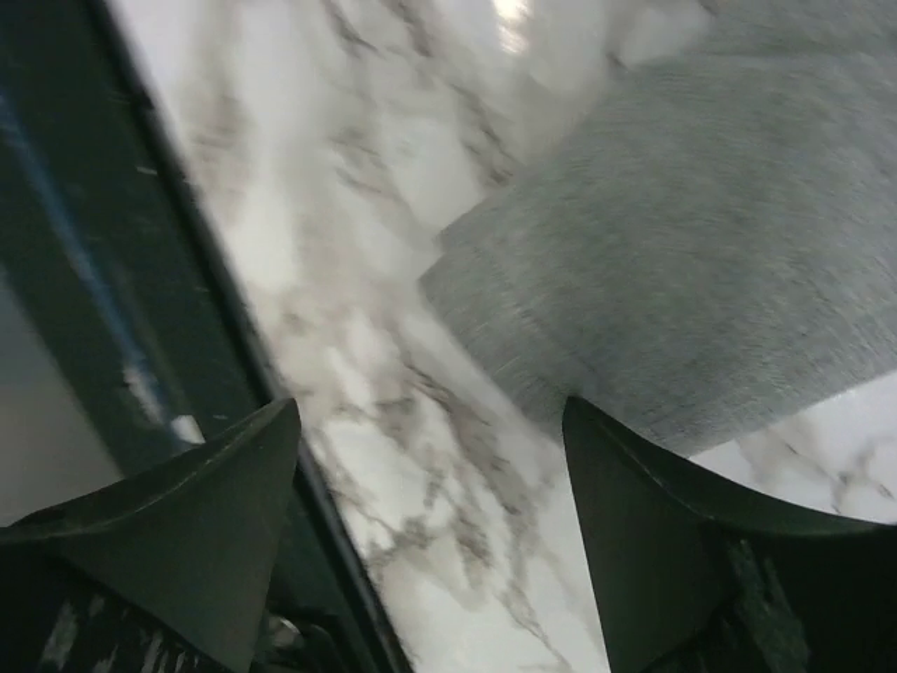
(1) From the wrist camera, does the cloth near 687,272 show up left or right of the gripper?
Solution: right
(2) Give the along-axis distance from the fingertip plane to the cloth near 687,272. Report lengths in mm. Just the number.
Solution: 22
